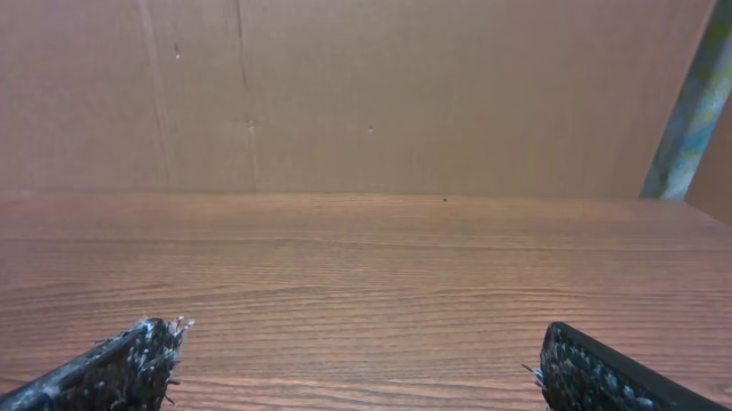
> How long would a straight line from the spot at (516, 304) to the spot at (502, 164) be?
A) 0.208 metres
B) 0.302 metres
B
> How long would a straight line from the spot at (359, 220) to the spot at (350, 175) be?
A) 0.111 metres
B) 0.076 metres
A
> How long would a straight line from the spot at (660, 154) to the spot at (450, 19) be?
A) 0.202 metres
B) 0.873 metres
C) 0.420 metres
C
